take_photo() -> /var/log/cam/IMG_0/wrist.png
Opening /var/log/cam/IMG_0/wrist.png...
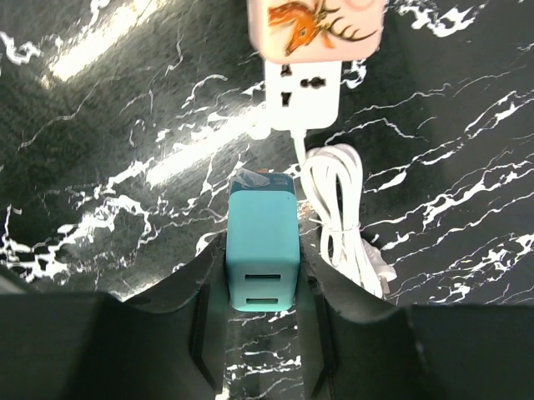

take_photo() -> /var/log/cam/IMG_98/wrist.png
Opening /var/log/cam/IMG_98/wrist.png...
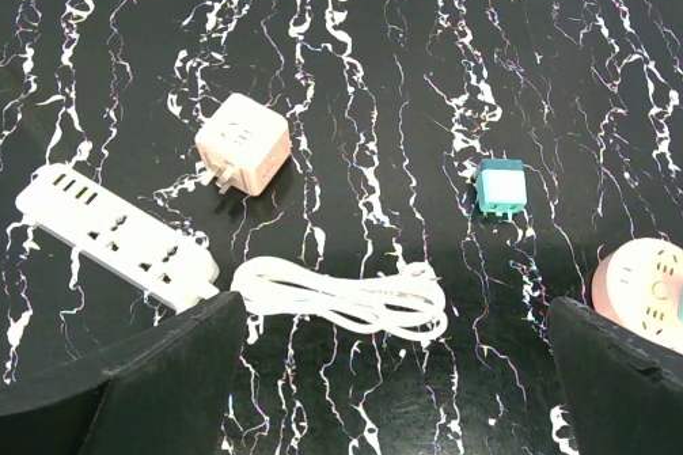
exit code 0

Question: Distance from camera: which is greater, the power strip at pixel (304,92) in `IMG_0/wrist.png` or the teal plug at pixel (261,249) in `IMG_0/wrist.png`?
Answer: the power strip

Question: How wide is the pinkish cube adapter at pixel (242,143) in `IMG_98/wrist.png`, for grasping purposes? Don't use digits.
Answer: seventy millimetres

